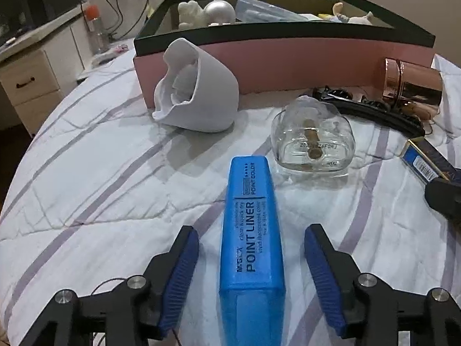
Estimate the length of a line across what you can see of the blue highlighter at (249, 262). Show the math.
True size: about 2.4 cm
Endpoints: (220, 262), (283, 262)
Size in pixels = 283 - 220 = 63 px
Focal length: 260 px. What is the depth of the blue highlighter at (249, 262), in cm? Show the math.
Depth = focal length * true size / size in pixels = 260 * 2.4 / 63 = 9.9 cm
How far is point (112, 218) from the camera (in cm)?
12.0
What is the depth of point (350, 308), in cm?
6.5
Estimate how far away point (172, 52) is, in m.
0.15
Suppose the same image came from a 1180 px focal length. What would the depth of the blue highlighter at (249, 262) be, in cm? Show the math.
Depth = focal length * true size / size in pixels = 1180 * 2.4 / 63 = 45.0 cm
